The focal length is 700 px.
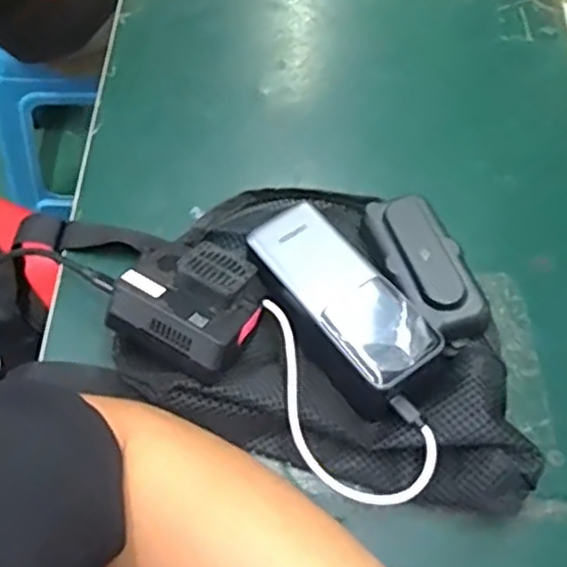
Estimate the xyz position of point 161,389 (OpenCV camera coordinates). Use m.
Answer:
(-0.071, 0.060, 0.411)

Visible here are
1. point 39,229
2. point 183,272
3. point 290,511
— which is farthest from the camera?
point 39,229

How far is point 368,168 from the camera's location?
21.11 inches

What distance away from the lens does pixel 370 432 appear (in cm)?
42.4

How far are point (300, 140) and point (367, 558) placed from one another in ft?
1.079

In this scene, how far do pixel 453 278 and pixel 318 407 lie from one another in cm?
11.5

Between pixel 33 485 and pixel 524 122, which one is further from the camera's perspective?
pixel 524 122

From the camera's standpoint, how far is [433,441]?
0.408 meters

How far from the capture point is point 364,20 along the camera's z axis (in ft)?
1.976

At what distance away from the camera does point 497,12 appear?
0.618m

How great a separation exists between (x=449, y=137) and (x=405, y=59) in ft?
0.282

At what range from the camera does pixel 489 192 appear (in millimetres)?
528

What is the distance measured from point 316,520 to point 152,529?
0.234ft

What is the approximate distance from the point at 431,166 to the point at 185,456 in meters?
0.309

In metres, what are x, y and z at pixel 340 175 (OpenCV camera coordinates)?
(0.043, -0.083, 0.535)

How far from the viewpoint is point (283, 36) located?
0.589 meters

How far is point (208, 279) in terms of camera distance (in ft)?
1.368

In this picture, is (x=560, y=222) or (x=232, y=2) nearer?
(x=560, y=222)

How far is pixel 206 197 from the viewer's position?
1.697ft

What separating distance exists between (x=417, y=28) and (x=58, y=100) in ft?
1.898

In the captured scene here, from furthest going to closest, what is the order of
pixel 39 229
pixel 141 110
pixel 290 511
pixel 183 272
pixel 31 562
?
pixel 141 110 → pixel 39 229 → pixel 183 272 → pixel 290 511 → pixel 31 562

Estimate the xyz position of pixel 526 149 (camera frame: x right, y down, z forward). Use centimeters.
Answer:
(18.5, -10.3, 54.3)
